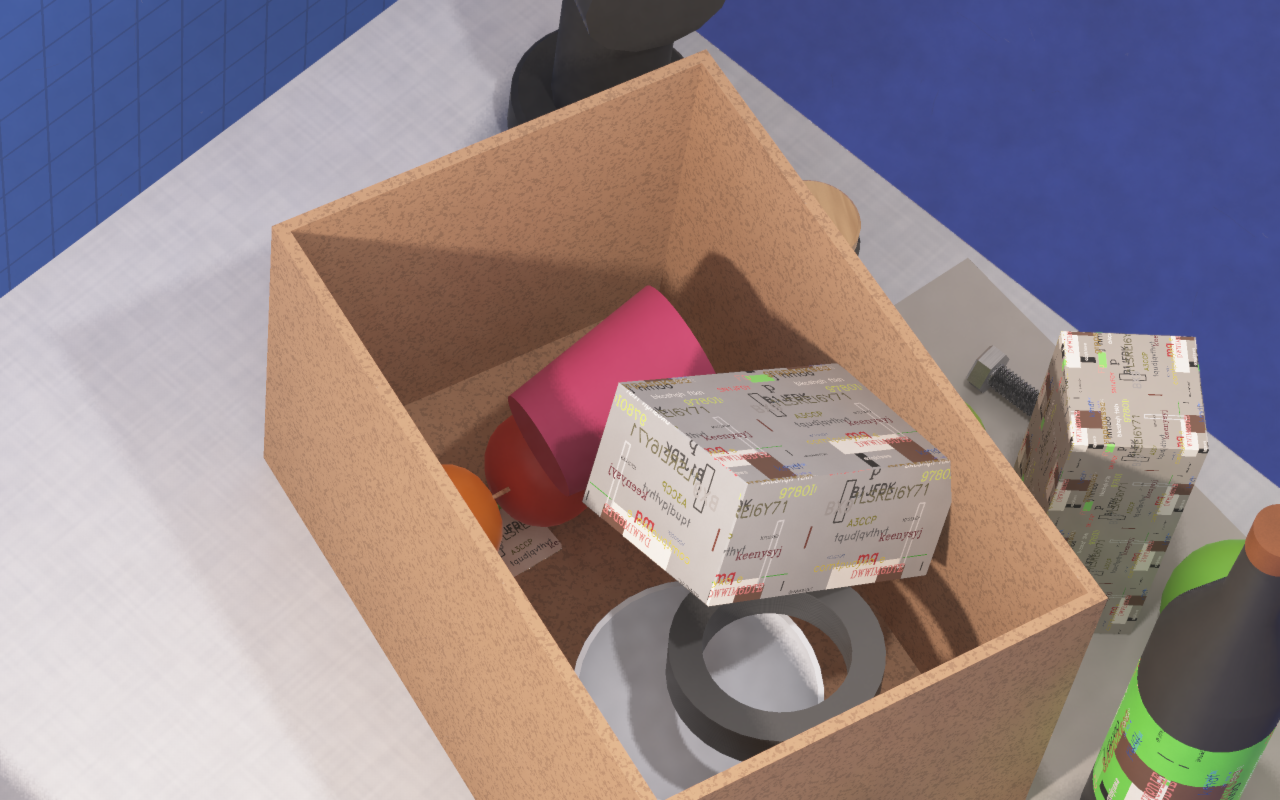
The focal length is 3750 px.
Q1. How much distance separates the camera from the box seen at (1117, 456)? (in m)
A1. It's about 1.9m away.

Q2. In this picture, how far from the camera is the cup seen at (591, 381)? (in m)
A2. It's roughly 2.0m from the lens.

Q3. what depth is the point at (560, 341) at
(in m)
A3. The depth is 2.1m.

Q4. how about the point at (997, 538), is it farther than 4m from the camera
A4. no

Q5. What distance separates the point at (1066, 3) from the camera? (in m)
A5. 3.2m.

